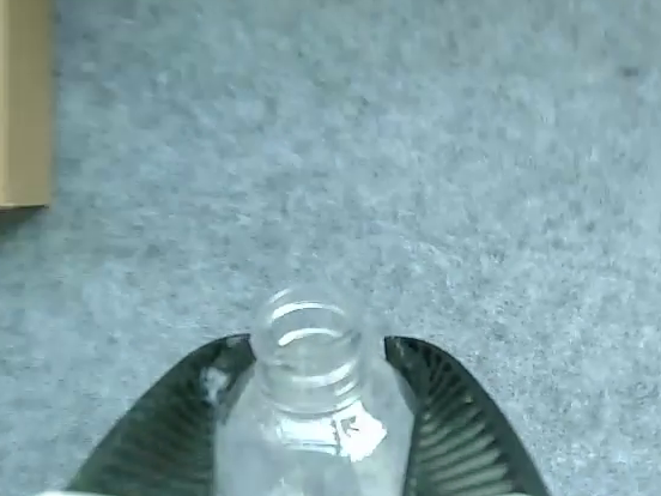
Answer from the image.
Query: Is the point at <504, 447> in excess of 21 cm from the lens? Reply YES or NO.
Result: NO
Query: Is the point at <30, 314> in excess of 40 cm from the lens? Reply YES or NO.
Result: NO
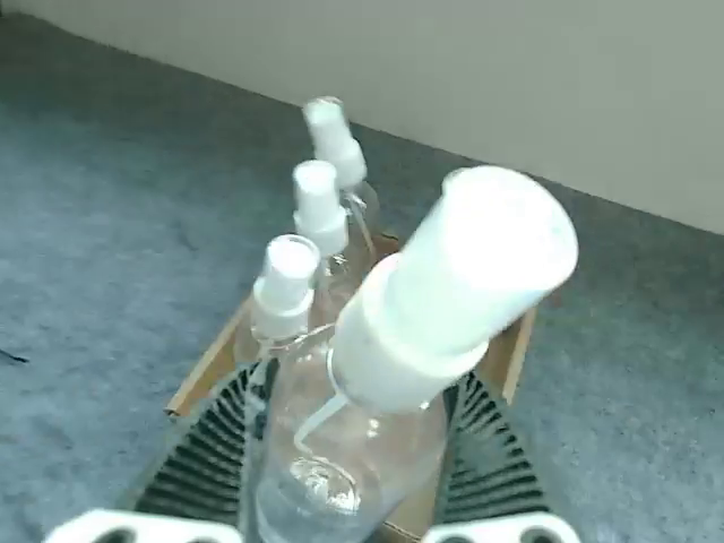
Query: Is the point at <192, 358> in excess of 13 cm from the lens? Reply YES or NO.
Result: YES
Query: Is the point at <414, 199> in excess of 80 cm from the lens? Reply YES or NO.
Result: NO
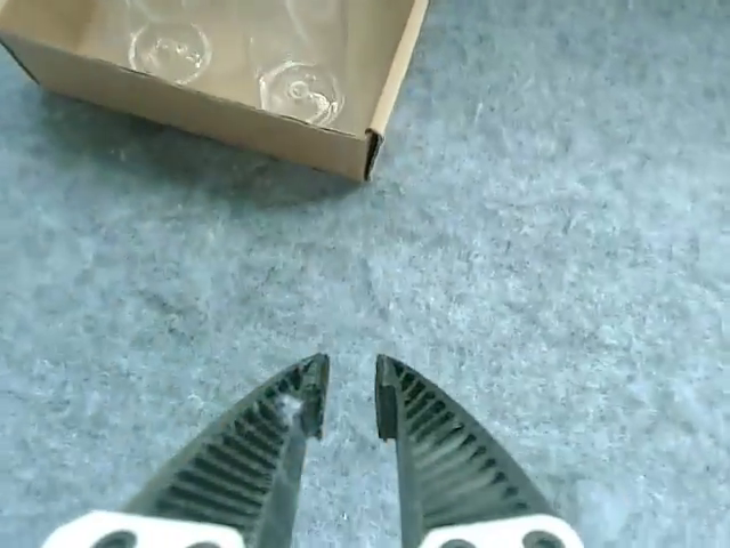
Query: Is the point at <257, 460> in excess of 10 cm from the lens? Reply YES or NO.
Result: NO
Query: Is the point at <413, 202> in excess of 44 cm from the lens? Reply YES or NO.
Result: NO
